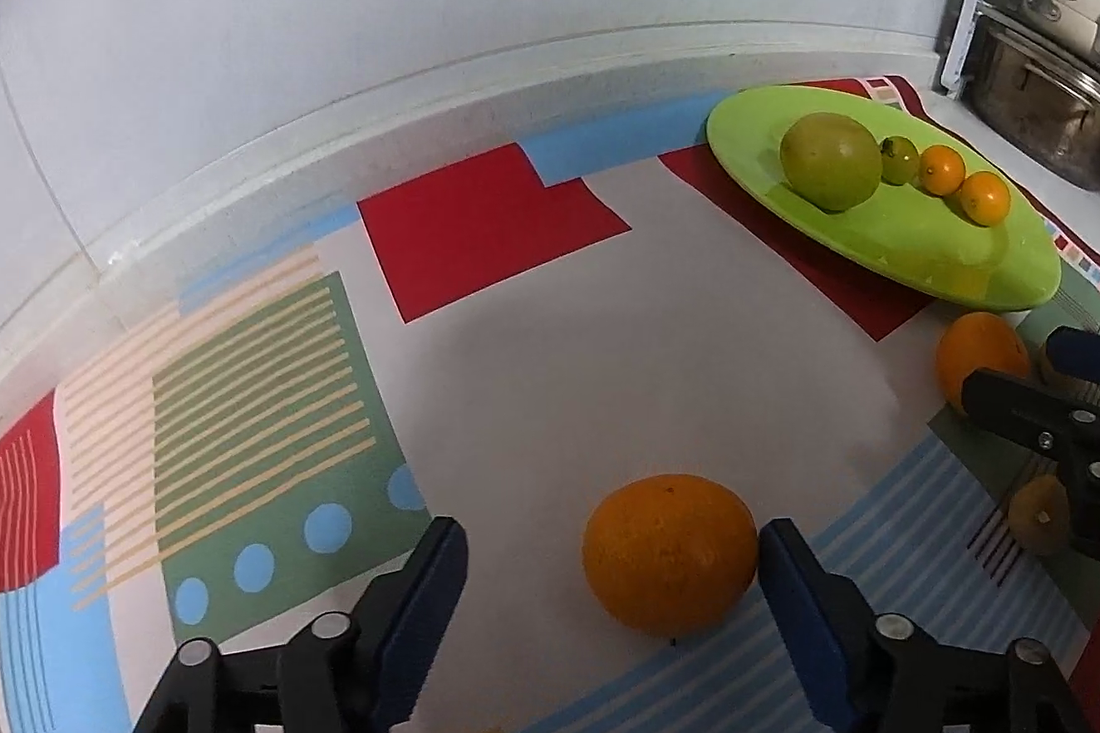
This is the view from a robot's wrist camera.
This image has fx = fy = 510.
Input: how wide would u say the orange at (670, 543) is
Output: Roughly 3.9 centimetres.
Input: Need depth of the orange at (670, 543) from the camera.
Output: About 10.1 centimetres.
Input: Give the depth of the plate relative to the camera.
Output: Looks like 21.9 centimetres.
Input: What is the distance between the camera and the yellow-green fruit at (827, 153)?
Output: 19.3 centimetres from the camera.
